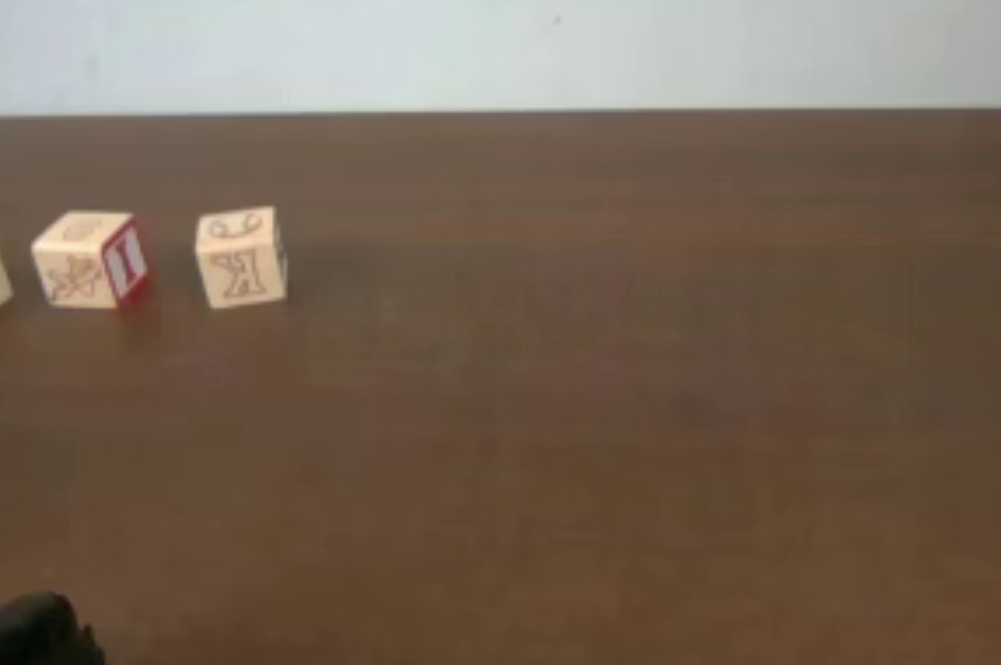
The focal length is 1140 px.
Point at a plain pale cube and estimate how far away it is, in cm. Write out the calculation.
Position in the image: (236, 239)
Endpoints: (234, 210), (248, 304)
Size in pixels = sqrt((248 - 234)^2 + (304 - 210)^2) = 95 px
Physical size: about 3.9 cm
Distance from the camera = focal length * physical size / size in pixels = 1140 * 3.9 / 95 = 46.8 cm
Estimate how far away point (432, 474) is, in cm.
37.2
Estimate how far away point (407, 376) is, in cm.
41.9
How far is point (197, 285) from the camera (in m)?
0.483
